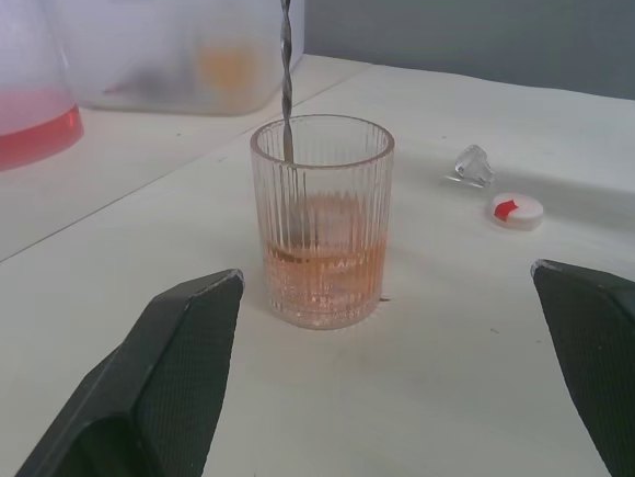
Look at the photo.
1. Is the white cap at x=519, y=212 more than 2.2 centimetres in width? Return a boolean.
true
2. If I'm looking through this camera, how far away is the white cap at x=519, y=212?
I'd estimate 0.326 metres.
